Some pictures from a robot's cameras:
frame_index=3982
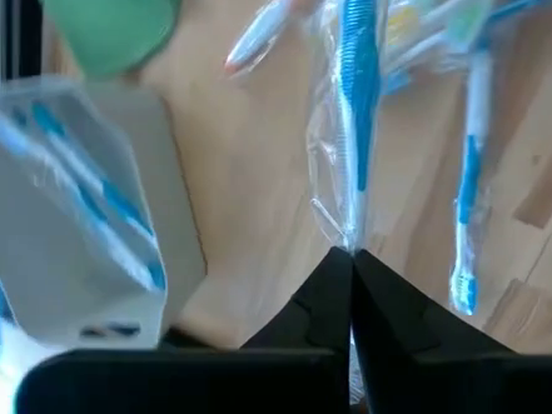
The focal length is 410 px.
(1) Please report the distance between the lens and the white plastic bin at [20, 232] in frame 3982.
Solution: 13.2in.
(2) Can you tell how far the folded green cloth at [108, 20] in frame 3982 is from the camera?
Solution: 11.8in.
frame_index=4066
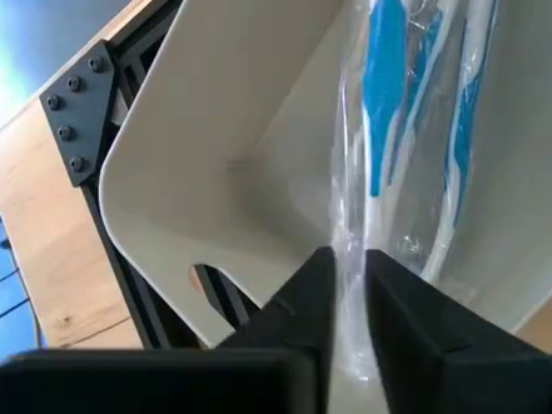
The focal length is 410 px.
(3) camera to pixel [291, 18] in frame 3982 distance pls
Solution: 10.2in.
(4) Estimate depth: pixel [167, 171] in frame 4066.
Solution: 6.2in.
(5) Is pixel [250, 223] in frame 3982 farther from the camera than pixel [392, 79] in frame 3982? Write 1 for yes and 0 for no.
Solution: 1
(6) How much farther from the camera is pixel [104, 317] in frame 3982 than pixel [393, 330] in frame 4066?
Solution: 11.1in.
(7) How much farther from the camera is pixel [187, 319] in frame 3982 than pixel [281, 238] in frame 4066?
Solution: 8.0in.
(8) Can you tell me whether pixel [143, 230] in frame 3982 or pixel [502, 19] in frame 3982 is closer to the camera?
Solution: Pixel [502, 19] in frame 3982.
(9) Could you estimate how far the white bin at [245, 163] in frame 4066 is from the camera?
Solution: 7.5in.
